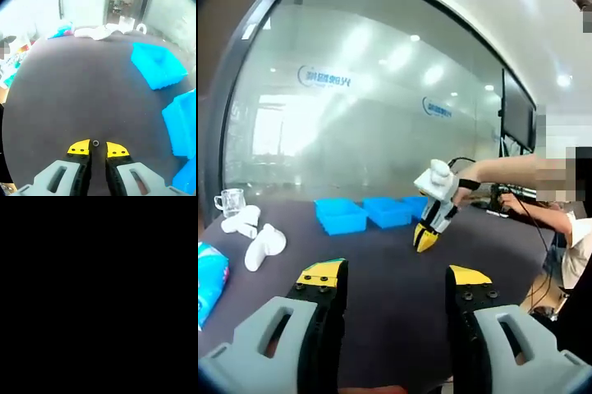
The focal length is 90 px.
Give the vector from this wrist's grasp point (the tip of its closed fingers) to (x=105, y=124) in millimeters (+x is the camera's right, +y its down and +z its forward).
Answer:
(-3, -17, 8)

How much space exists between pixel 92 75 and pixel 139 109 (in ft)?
0.39

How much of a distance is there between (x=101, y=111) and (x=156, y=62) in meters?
0.24

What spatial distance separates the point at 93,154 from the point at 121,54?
0.815ft

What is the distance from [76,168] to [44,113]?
0.12 m

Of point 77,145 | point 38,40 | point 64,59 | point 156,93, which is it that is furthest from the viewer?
point 38,40

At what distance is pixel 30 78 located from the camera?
0.17 m

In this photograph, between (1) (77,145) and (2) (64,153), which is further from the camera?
(2) (64,153)

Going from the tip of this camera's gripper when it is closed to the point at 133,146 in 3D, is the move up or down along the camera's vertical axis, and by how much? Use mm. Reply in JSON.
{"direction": "down", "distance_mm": 19}

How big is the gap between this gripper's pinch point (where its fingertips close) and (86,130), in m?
0.03

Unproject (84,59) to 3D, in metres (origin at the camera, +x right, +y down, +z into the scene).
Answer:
(-0.034, -0.099, 0.204)

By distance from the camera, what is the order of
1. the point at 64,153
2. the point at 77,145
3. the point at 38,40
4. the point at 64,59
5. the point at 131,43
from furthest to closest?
1. the point at 38,40
2. the point at 131,43
3. the point at 64,59
4. the point at 64,153
5. the point at 77,145

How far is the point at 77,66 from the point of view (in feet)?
0.63

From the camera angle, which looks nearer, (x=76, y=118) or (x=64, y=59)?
(x=76, y=118)

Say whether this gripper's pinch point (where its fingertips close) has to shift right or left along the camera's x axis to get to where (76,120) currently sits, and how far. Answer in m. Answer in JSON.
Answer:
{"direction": "left", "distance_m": 0.049}

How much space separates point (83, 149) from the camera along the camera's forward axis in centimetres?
7.8

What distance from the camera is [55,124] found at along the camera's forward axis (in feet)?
0.43

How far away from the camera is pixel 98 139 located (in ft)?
0.40

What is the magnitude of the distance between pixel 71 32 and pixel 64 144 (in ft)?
1.28

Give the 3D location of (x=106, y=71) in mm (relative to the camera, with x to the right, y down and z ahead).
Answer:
(18, -59, 185)

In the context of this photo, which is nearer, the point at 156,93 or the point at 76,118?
the point at 76,118

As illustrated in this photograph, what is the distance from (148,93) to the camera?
0.17 metres

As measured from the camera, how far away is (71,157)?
0.205 ft

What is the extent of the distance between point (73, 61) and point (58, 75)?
0.181ft

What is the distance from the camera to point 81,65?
0.19 meters

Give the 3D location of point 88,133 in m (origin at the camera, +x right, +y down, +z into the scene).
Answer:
(-0.015, 0.055, 0.126)

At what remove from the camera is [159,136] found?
0.400 ft
